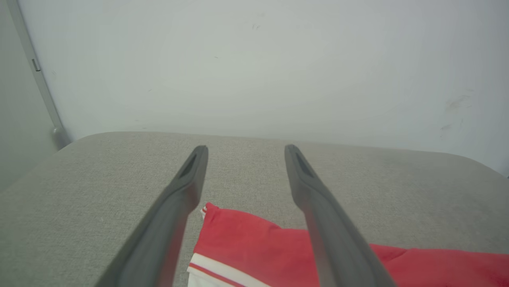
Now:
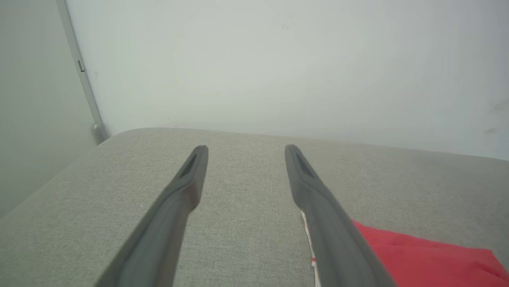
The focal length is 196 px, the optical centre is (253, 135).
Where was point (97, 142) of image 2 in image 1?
[57, 147]
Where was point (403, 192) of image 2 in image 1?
[365, 190]
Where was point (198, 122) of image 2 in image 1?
[169, 124]
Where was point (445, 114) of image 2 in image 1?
[405, 113]
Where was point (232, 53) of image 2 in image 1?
[202, 53]
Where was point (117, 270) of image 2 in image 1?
on the gripper
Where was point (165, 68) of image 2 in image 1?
[131, 67]
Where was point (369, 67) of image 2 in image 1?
[336, 69]
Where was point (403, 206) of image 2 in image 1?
[364, 205]
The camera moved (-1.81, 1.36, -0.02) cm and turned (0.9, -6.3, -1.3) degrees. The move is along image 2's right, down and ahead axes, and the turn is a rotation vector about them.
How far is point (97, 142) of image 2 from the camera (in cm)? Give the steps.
Match in image 1: (57, 147)
Lens distortion: too large to triangulate
Estimated depth ≈ 74.3 cm
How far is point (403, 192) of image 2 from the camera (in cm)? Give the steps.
Match in image 1: (365, 190)
Lens distortion: small
Corrected for the turn = (365, 190) rotated by (-0.9, 6.3, 1.3) degrees = (395, 201)
Shift in y = 201 − 192 = 9 px, too small to triangulate
Estimated depth ≈ 31.9 cm
